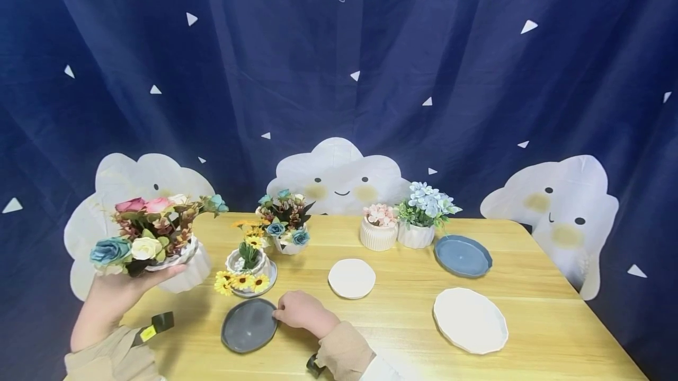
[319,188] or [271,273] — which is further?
[319,188]

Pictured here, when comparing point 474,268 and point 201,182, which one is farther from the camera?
point 201,182

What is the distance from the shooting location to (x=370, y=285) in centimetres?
56.4

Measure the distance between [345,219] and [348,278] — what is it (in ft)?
0.742

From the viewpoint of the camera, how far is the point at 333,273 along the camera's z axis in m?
0.578

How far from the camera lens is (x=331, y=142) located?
2.076 ft

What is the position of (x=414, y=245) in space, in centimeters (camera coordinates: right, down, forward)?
(19.2, 16.2, 65.0)

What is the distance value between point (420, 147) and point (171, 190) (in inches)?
26.83

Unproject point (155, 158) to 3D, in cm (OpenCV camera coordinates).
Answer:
(-47.1, -9.0, 62.9)

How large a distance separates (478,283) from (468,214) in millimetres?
248

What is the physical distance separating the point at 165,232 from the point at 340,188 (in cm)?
44.9

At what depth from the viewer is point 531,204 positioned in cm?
70.1

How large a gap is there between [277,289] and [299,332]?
0.382 feet

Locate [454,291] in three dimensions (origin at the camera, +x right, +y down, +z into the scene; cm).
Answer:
(24.1, 24.2, 53.3)

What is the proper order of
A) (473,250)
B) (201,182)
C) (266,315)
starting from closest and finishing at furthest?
(266,315) < (473,250) < (201,182)

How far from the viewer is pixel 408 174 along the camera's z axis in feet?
2.229

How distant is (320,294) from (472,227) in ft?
1.584

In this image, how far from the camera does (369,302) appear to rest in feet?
1.763

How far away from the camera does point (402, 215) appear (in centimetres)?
61.1

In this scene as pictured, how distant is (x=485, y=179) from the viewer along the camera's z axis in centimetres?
67.3

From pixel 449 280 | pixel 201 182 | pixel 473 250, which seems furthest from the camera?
pixel 201 182

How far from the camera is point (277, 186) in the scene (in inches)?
28.55

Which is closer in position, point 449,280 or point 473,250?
point 449,280
